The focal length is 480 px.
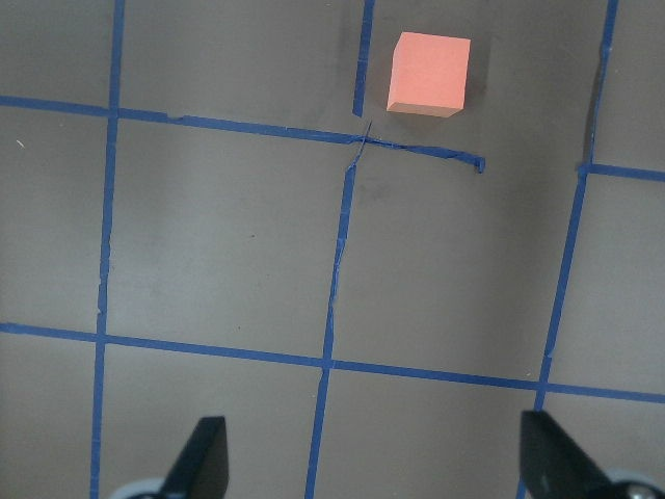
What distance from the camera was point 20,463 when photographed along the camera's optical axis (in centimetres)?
54.1

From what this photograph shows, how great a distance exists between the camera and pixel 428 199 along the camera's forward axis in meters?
0.498

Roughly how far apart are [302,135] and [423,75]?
0.438 ft

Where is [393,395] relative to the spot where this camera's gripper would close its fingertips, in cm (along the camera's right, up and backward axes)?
(5.3, -10.0, -36.8)

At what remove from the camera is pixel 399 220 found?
1.644 ft

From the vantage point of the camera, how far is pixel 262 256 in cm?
50.7

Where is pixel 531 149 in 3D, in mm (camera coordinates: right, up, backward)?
(201, 104, -490)

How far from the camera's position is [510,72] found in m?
0.480

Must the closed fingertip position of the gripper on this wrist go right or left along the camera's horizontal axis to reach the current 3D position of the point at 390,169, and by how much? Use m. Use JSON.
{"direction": "right", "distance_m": 0.045}

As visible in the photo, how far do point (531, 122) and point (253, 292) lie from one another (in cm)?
33.5

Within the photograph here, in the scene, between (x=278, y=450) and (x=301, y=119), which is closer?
(x=301, y=119)

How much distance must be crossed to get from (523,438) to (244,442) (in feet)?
1.477

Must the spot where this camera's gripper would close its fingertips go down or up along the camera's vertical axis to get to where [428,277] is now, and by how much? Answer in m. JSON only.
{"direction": "up", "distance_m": 0.031}

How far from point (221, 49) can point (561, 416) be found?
52.9 centimetres

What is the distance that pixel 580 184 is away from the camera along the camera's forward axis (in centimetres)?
49.5

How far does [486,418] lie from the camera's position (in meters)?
0.532

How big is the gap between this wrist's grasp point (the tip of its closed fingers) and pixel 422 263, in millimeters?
359

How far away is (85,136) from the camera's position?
0.489 meters

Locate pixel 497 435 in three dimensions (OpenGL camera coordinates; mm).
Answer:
(181, -204, -535)

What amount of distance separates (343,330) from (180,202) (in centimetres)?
21.7

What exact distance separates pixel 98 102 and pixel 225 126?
130mm

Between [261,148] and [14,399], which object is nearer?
[261,148]

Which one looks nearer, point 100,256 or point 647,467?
point 100,256

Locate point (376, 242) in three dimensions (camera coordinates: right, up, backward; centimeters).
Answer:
(4.5, 0.9, -50.4)

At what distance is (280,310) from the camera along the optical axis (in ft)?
1.690
